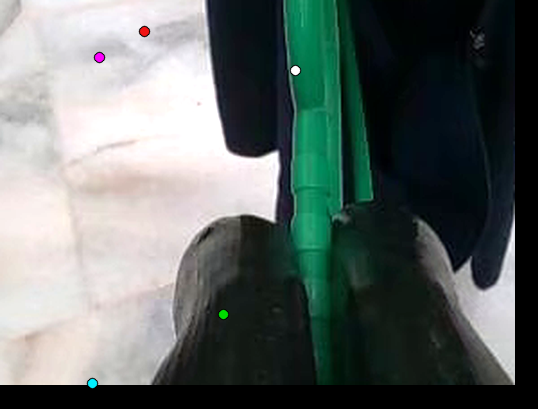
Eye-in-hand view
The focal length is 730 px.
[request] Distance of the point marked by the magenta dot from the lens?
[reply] 982 mm
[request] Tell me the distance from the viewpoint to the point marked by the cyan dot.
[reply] 852 mm
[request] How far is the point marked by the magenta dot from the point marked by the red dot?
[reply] 71 mm
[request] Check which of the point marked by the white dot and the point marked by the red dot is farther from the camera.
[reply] The point marked by the red dot
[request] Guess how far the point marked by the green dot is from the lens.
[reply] 70 mm
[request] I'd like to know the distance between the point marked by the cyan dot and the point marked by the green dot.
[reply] 833 mm
